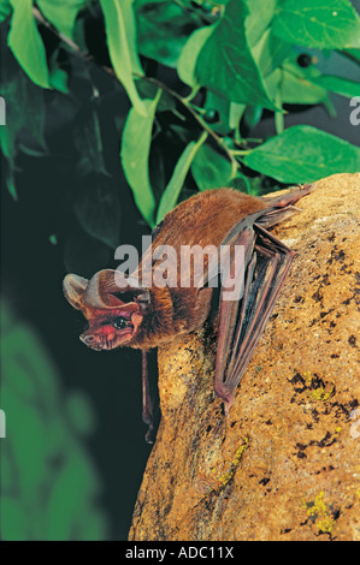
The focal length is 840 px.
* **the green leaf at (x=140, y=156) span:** 5.6 cm.
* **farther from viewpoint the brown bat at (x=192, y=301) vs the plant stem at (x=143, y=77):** The plant stem.
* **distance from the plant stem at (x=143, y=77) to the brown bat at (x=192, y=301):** 13.4 cm.
